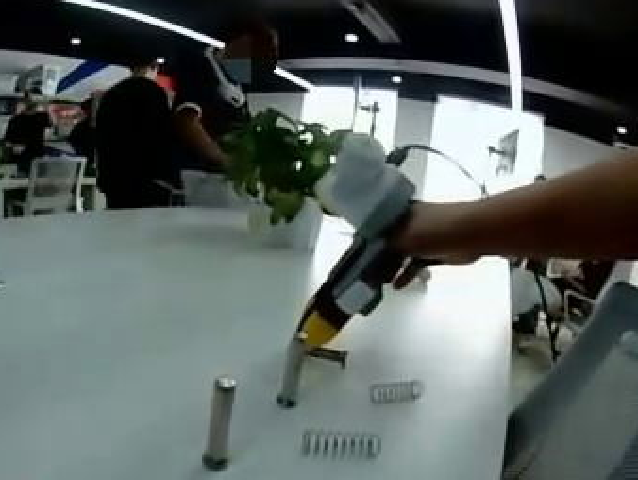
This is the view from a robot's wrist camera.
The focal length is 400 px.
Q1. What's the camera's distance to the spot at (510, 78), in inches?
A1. about 179.0 in

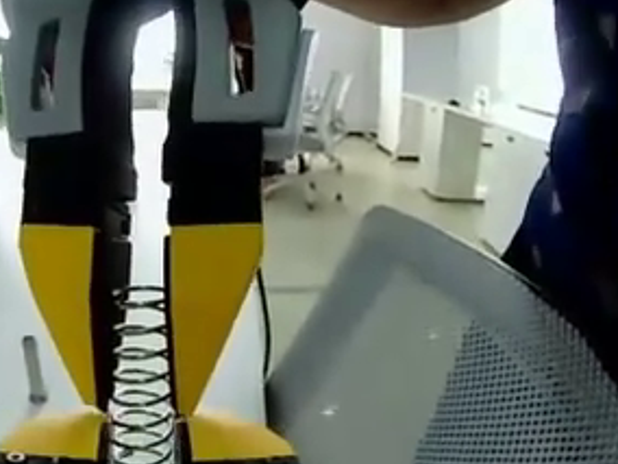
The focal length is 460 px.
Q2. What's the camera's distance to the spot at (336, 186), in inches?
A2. about 167.0 in

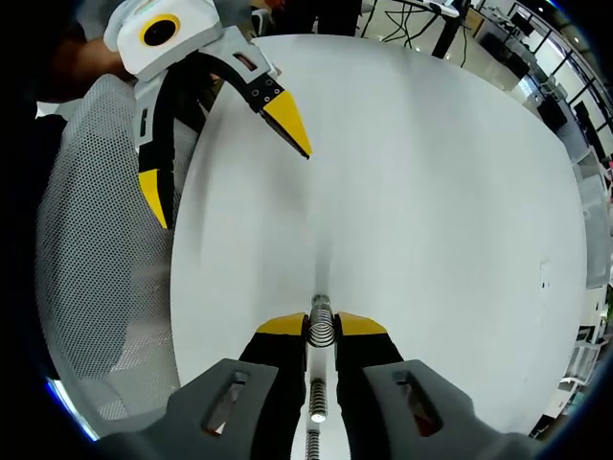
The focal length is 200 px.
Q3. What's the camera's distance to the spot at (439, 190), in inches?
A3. about 8.1 in

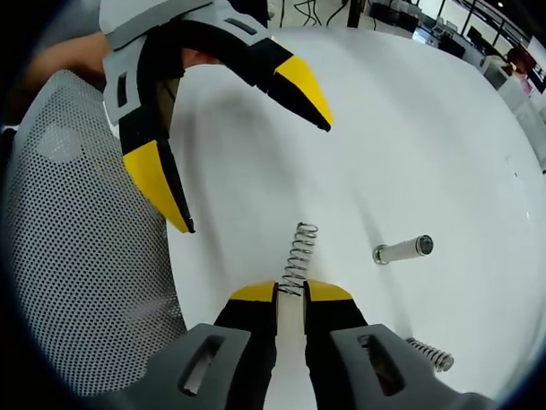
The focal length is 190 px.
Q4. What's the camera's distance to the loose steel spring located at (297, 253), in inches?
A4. about 5.4 in

